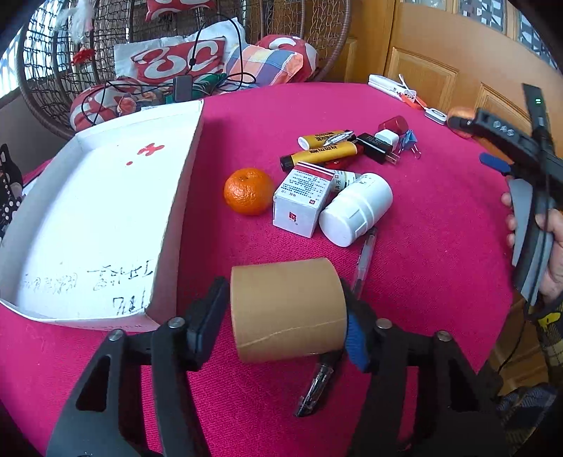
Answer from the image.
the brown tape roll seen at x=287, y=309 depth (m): 0.085
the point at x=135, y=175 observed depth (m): 0.204
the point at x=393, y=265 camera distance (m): 0.149
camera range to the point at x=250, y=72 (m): 0.493
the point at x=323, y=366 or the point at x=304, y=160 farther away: point at x=304, y=160
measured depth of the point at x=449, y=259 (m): 0.151
